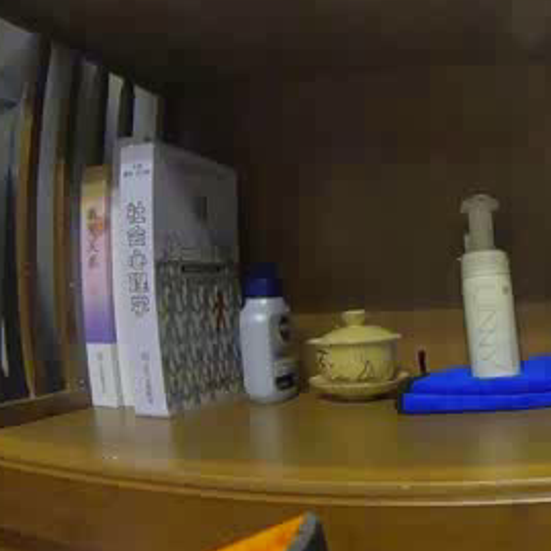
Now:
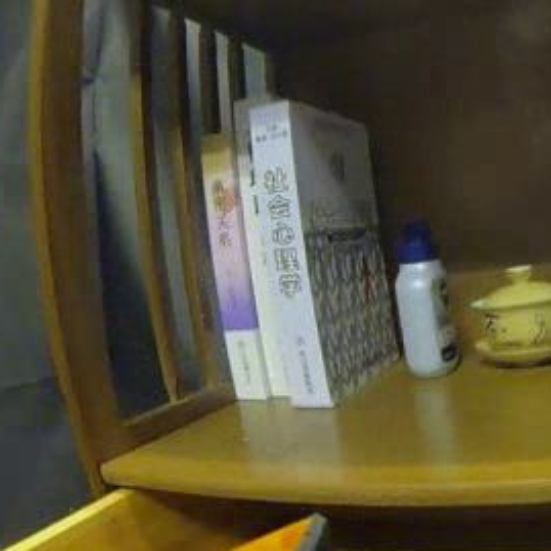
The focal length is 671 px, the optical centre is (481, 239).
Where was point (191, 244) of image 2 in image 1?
[63, 262]
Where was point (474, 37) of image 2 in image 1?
[344, 96]
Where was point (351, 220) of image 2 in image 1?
[209, 255]
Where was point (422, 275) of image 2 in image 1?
[264, 310]
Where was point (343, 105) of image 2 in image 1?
[216, 149]
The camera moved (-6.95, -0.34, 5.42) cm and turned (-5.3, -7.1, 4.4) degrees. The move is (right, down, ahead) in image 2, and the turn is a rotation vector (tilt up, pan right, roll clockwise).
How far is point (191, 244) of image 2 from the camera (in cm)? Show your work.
Match in image 1: (63, 262)
Lens distortion: too large to triangulate
Depth ≈ 47.8 cm
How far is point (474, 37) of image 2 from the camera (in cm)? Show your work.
Match in image 1: (344, 96)
Lens distortion: too large to triangulate
Depth ≈ 64.6 cm
